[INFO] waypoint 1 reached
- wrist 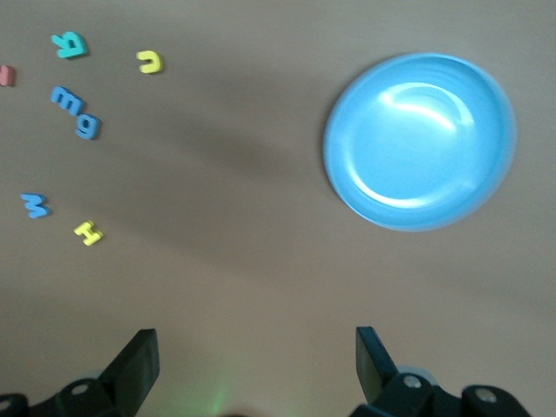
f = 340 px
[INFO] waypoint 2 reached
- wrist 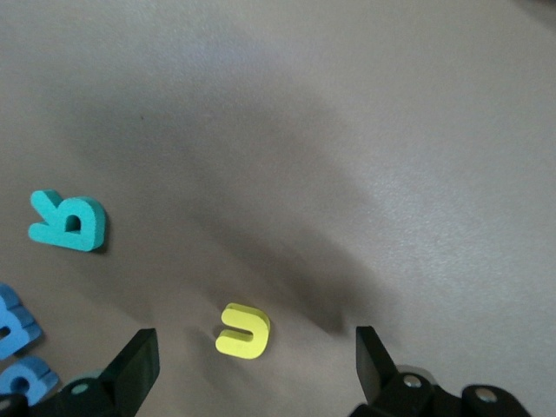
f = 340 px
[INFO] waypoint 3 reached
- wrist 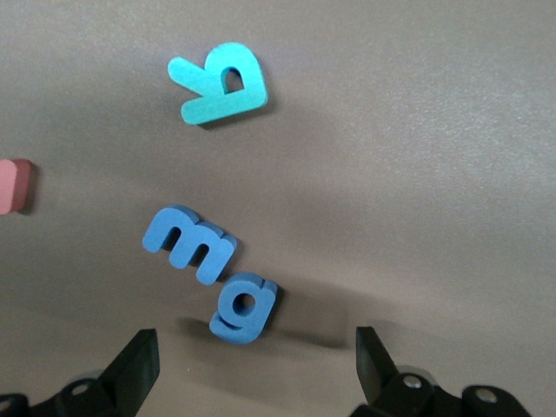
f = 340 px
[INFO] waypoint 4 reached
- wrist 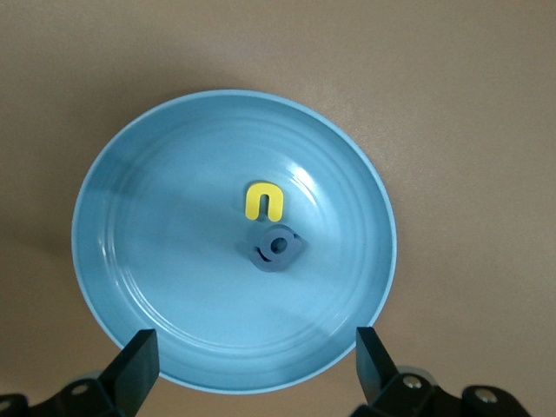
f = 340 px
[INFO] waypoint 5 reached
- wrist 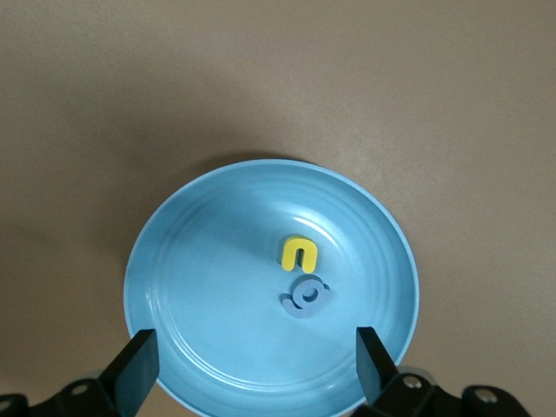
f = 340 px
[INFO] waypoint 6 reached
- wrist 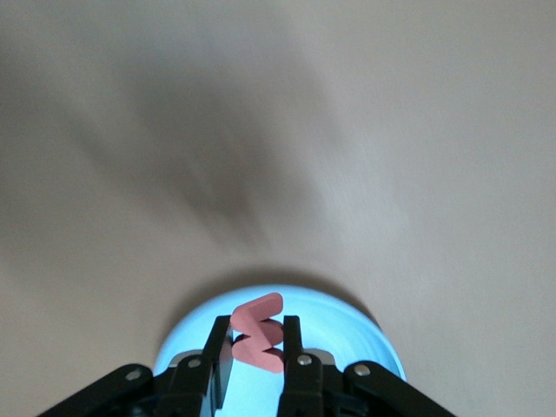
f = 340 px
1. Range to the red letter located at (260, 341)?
14.5 cm
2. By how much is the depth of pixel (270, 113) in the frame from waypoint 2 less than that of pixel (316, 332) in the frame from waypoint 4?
7.7 cm
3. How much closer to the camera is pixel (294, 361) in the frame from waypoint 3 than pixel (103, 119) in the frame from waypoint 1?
27.4 cm
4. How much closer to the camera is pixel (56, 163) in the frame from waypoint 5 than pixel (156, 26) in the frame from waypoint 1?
16.0 cm
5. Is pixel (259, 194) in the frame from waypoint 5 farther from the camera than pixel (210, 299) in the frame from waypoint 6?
No
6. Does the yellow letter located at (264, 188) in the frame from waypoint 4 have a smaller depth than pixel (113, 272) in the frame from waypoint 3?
No
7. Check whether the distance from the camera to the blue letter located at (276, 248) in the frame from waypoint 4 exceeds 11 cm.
Yes
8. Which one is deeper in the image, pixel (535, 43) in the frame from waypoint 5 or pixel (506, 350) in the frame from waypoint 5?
Pixel (506, 350) in the frame from waypoint 5
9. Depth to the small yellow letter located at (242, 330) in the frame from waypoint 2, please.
16.8 cm
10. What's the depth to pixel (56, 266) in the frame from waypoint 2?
17.3 cm
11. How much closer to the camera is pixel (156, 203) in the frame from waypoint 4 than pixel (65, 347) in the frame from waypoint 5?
3.9 cm
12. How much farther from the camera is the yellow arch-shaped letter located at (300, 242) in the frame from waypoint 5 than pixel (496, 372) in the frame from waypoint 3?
7.3 cm
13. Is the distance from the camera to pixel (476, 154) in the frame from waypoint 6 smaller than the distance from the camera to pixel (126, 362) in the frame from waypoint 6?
Yes
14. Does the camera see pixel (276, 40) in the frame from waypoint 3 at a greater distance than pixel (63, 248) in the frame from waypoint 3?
No
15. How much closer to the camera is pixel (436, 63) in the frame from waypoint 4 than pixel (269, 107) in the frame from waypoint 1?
19.7 cm
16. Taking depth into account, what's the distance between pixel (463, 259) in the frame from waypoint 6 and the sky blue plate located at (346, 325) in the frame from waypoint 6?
10.2 cm
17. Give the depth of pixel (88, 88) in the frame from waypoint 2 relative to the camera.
16.0 cm
